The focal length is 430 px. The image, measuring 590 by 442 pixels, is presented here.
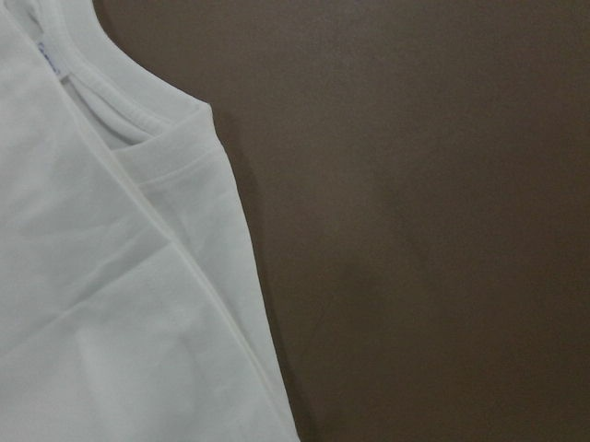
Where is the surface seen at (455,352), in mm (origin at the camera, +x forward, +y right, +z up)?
(196, 73, -61)

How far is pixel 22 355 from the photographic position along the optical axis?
0.201m

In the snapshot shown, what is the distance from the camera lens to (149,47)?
234 millimetres

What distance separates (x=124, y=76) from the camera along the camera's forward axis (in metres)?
0.228

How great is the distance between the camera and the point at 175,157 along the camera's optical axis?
214 millimetres

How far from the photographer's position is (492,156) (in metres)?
0.213

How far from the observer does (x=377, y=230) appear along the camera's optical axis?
20.8cm

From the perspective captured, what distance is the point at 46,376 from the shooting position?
0.656 ft

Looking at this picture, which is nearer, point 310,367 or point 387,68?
point 310,367

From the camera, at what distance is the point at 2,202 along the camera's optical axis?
215mm

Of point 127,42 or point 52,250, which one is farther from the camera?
point 127,42

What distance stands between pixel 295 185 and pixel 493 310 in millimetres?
111

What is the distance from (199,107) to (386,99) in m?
0.097

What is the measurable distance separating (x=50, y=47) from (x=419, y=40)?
0.657 feet

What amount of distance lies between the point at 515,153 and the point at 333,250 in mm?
103

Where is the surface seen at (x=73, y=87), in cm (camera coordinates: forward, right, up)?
(22.7, -11.9, 7.0)

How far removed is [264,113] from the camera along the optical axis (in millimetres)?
223

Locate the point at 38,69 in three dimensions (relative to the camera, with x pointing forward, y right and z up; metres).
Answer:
(0.229, -0.139, 0.081)

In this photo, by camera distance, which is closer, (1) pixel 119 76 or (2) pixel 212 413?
(2) pixel 212 413

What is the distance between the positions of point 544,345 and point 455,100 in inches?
4.94

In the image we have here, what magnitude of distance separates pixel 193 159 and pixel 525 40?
184 mm
